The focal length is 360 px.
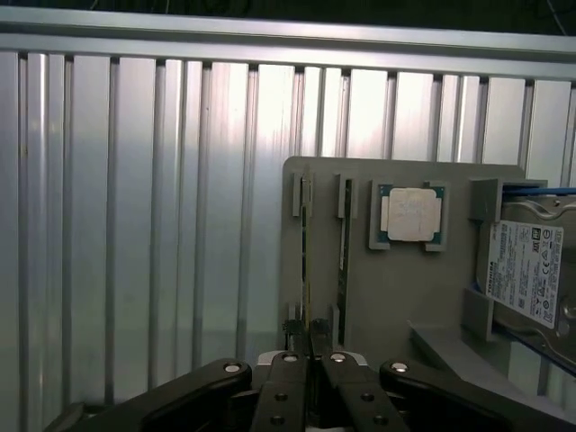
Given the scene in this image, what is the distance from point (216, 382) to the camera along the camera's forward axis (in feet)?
0.301

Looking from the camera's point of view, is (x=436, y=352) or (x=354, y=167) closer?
(x=436, y=352)

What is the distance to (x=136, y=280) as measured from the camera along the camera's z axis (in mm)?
315

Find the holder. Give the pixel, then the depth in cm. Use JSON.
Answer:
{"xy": [396, 306], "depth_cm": 30.8}

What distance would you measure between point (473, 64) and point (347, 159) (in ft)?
0.452

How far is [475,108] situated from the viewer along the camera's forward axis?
0.304 m

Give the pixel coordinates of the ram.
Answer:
[306, 261]

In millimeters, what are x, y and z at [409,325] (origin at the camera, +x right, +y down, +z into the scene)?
(107, 92, 309)

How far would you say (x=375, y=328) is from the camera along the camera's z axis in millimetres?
309

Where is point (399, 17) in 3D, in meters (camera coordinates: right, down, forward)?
(0.332, -0.601, 1.039)

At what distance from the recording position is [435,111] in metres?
0.308

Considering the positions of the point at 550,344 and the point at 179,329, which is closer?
the point at 550,344

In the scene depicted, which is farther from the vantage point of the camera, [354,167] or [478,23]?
[478,23]

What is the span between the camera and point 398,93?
11.98 inches

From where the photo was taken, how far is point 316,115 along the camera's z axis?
0.306 m

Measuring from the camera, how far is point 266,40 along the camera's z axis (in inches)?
11.90

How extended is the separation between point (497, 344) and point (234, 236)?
252mm

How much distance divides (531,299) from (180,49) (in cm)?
32.9

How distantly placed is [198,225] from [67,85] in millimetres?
169

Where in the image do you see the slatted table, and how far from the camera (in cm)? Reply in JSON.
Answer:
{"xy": [136, 225], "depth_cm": 31.2}
